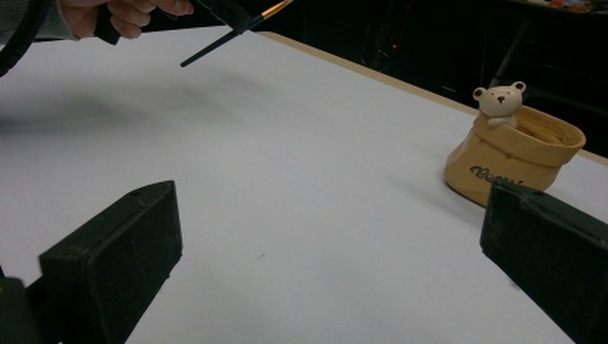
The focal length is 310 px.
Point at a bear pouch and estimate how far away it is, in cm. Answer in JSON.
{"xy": [511, 159], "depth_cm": 24.8}
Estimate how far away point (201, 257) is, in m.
0.21
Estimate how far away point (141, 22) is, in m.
0.30
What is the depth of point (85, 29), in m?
0.29
